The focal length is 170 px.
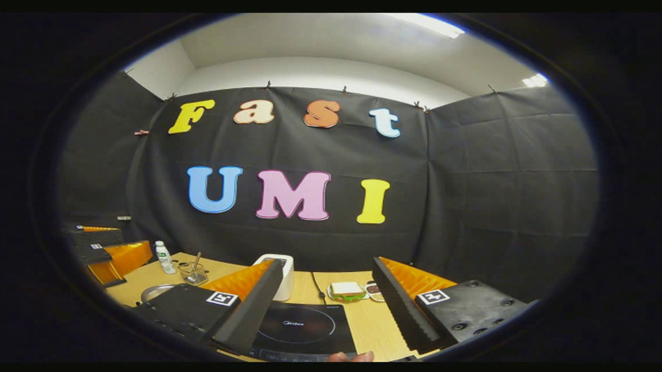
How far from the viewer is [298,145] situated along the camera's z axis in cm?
82.9

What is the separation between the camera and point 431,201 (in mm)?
874

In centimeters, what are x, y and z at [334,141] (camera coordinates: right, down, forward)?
(1.8, -25.9, 86.5)

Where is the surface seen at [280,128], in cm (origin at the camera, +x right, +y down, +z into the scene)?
(-25.7, -34.5, 82.8)

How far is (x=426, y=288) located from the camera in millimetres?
72

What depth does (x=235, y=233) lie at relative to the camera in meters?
0.752

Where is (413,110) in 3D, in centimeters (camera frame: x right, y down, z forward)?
(56.0, -60.3, 96.0)

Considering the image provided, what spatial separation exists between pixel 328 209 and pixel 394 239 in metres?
0.426

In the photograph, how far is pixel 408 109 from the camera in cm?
95.6

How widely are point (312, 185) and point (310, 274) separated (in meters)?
0.478

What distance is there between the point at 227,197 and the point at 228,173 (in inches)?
5.78

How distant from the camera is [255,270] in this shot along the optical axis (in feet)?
0.355

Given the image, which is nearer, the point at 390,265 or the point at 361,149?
the point at 390,265

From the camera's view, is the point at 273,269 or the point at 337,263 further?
the point at 337,263

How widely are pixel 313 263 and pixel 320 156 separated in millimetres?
610

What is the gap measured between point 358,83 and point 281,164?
81.6cm

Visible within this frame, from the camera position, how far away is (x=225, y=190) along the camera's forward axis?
2.562ft

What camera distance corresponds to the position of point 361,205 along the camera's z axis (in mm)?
852

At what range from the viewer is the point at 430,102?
0.992 metres

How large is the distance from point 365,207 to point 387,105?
2.416 ft

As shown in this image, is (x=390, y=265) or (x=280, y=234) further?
(x=280, y=234)
